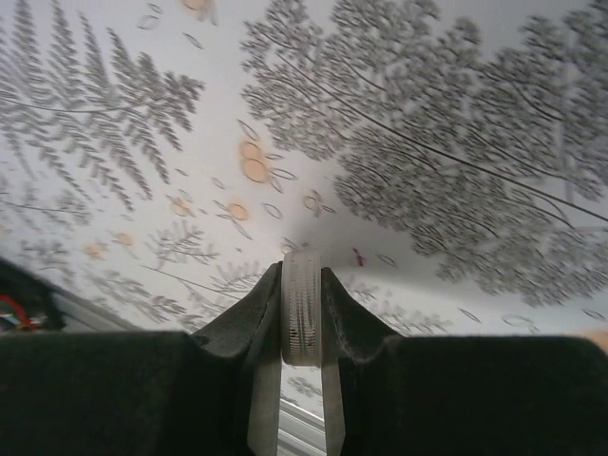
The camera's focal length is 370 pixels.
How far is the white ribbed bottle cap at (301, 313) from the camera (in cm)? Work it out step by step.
Actual span ≈ 4.0 cm
Edges: (301, 252), (301, 366)
Apparent span = 366 - 252 = 114 px
Depth = focal length × actual span / apparent span = 370 × 4.0 / 114 = 13.0 cm
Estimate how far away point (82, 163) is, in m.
0.18
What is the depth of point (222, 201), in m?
0.16
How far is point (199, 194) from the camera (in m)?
0.16
